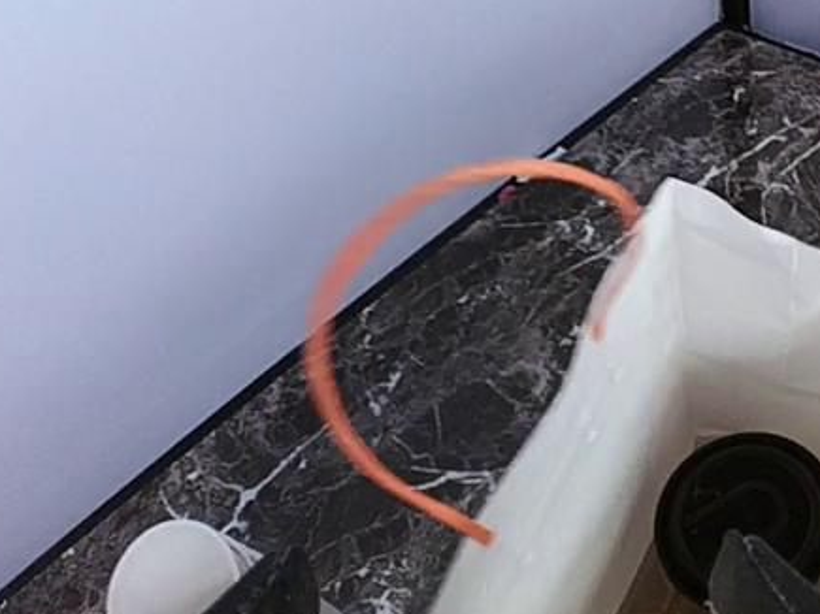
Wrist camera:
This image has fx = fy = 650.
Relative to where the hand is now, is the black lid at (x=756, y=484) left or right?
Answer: Right, no doubt.
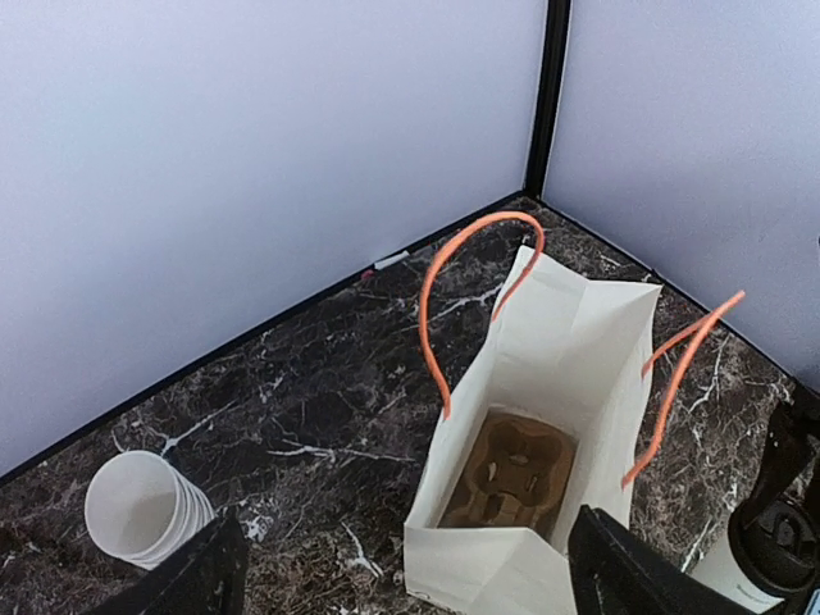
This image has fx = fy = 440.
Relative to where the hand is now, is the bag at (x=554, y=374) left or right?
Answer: Right, no doubt.
